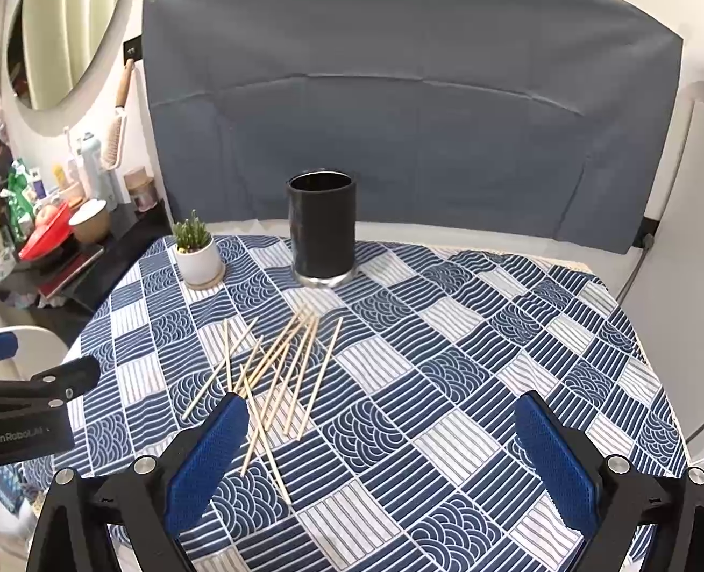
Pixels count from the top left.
[request] the depth at the spot at pixel (149, 92) in cm?
[reply] 54.2
[request] Depth-wise, how much farther is the spot at pixel (210, 256) than the spot at pixel (191, 542) in cm?
[reply] 29.5
[request] How far is the spot at pixel (342, 373) located from the spot at pixel (106, 402) in cm?
[reply] 34.4
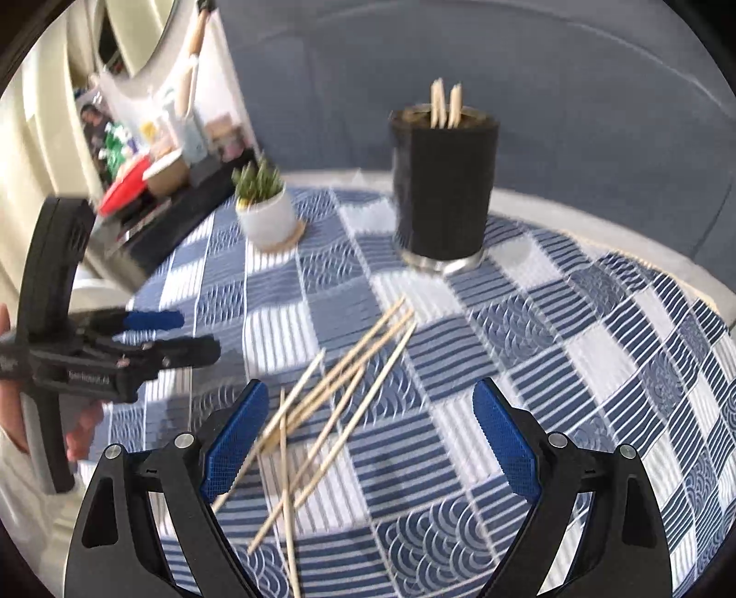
[request] the depth at the spot at pixel (595, 342) in cm?
[reply] 22.2
[request] Depth-wise, how much farther is the spot at pixel (233, 298) than the spot at pixel (525, 372) in cm?
[reply] 9.9
[request] How far is the spot at pixel (302, 214) located from the spot at pixel (525, 372) in cm?
[reply] 37.7
